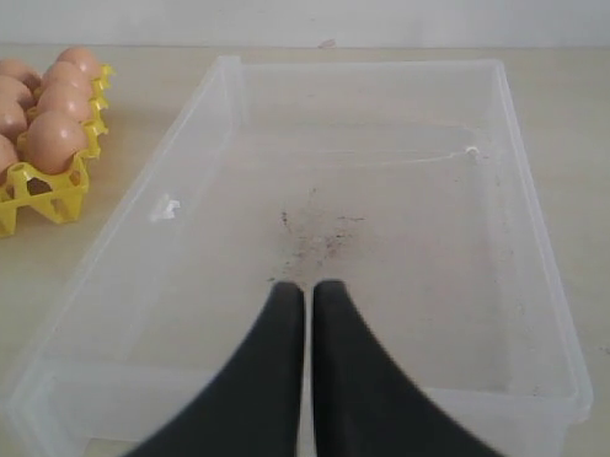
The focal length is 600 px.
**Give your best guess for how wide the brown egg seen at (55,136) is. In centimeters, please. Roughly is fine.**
4 centimeters.

